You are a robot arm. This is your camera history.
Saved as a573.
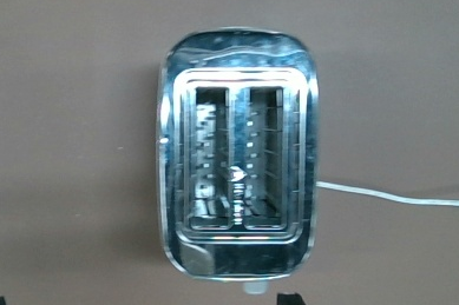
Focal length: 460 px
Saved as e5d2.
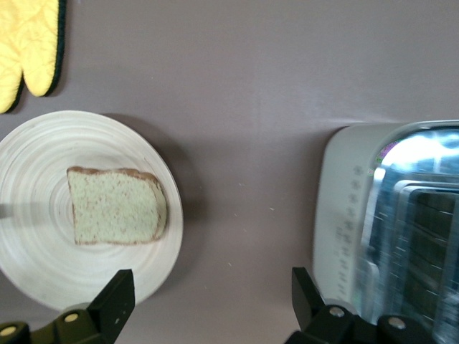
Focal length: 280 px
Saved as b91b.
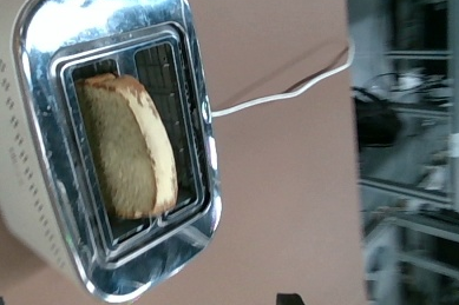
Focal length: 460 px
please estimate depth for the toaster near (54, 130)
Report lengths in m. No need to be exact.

0.30 metres or so.

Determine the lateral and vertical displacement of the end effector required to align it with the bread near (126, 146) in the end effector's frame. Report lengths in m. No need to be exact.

It needs 0.02 metres to the left and 0.04 metres up.

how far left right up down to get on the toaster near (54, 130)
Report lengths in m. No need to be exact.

0.07 metres to the left and 0.05 metres up, then it's aligned.

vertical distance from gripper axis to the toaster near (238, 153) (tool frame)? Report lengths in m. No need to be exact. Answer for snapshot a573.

That's 0.01 metres up, gripper frame.

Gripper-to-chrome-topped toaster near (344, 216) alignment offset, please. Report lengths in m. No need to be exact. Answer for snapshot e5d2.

I'd say 0.13 metres to the right and 0.00 metres up.

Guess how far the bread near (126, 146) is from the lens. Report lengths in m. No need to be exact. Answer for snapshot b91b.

Estimated at 0.32 metres.

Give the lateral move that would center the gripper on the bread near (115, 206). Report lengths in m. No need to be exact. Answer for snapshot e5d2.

Estimate: 0.15 metres to the left.

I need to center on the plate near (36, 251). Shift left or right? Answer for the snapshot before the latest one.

Confirmed: left.

